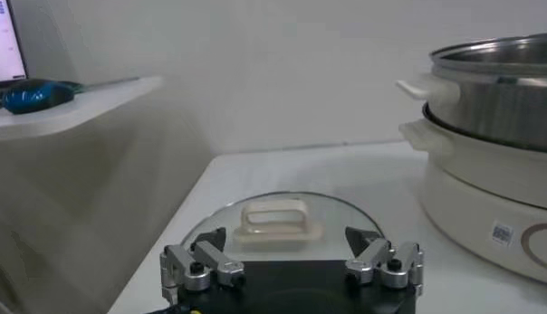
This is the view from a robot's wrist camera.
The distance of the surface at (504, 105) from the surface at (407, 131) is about 11 centimeters.
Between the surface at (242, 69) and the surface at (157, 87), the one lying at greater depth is the surface at (242, 69).
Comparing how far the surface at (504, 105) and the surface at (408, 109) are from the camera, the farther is the surface at (408, 109).
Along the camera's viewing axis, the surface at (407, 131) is 37 centimeters out.
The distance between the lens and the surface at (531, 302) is 28 centimeters.
